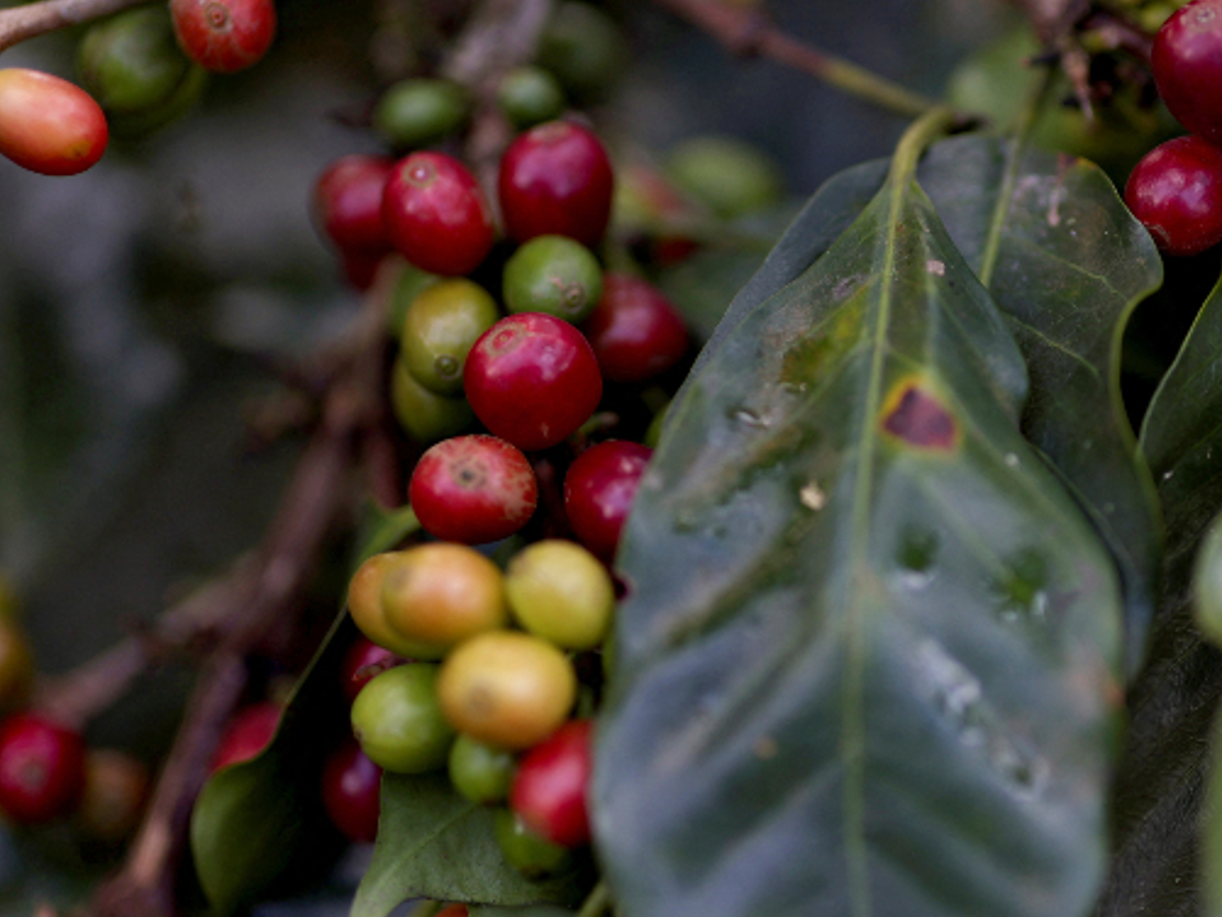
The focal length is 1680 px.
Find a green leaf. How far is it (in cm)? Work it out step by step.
Position in the image: (1064, 325)
Edges: (1006, 140), (1137, 662)
Span in the image = √((1137 − 1006)² + (662 − 140)²) = 538 px
Physical span ≈ 4.9 cm
Distance = focal length × physical span / span in the image = 1680 × 4.9 / 538 = 15.3 cm
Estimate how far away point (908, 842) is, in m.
0.123
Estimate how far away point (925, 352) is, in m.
0.142
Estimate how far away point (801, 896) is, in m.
0.122
